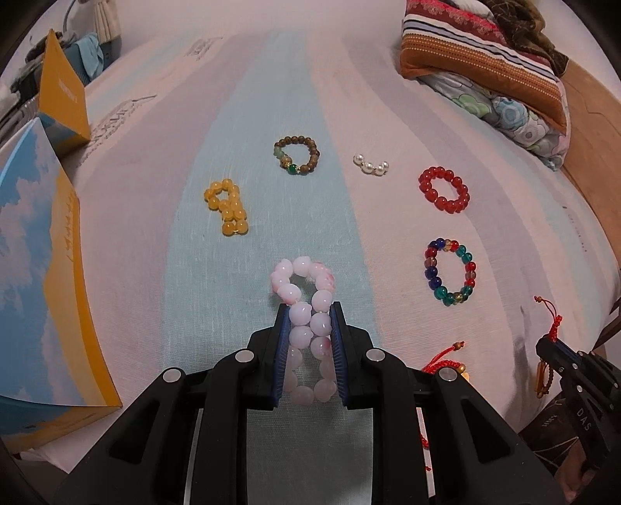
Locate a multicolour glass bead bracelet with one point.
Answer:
(450, 272)

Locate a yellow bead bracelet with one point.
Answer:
(228, 206)

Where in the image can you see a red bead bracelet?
[444, 188]

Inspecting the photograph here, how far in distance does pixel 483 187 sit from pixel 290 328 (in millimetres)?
347

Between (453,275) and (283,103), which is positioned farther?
(283,103)

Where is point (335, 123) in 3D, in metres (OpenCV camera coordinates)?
(0.036, -0.184, 0.295)

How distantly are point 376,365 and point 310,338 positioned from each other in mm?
47

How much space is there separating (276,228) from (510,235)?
0.300 m

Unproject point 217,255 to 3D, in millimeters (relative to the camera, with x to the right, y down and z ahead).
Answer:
(-66, 0, 164)

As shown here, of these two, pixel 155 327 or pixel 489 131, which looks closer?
pixel 155 327

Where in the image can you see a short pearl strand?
[370,164]

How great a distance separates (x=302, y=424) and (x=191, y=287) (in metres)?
0.115

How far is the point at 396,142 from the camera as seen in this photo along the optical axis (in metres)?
0.291

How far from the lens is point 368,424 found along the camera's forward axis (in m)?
0.120

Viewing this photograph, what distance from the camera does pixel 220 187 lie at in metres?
0.191

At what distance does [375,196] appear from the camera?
0.218m

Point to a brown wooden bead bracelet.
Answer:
[297,154]

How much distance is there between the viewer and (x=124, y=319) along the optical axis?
0.128 m

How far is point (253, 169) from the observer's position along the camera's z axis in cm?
21.5

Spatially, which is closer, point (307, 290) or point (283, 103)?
point (307, 290)

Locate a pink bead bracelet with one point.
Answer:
(307, 295)

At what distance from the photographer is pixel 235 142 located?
0.784 ft

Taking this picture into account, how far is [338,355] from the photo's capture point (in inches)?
3.27
